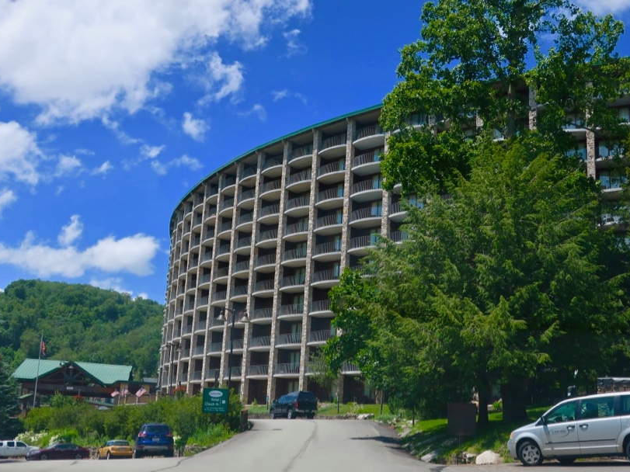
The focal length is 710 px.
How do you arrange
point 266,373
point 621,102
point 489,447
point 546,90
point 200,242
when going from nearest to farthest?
point 489,447, point 546,90, point 621,102, point 266,373, point 200,242

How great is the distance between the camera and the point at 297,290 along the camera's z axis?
215 ft

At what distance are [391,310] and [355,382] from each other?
36.9 m

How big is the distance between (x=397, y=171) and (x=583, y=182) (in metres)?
8.07

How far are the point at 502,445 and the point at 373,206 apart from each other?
42.4 m

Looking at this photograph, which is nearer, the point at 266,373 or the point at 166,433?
the point at 166,433

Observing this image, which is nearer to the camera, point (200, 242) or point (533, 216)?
point (533, 216)

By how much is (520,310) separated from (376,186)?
4028cm

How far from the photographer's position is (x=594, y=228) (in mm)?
27684

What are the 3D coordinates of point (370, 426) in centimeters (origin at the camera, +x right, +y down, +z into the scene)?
(283, 965, 3580)

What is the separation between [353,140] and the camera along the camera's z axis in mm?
62736

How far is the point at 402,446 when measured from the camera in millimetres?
26536

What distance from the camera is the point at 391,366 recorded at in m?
24.6

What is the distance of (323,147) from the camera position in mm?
66133

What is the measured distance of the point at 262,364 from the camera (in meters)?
67.7

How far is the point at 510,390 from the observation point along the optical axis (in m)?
23.7

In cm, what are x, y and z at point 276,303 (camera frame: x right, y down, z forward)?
(-350, 619, 6545)

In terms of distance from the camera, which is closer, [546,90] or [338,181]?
[546,90]

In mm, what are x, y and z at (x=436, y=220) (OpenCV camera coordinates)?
(4231, -525, 24489)

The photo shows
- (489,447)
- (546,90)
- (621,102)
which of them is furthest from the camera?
(621,102)

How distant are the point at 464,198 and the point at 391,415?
19.5 m

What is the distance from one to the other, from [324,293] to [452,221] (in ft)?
131

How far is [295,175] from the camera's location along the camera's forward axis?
6834 cm
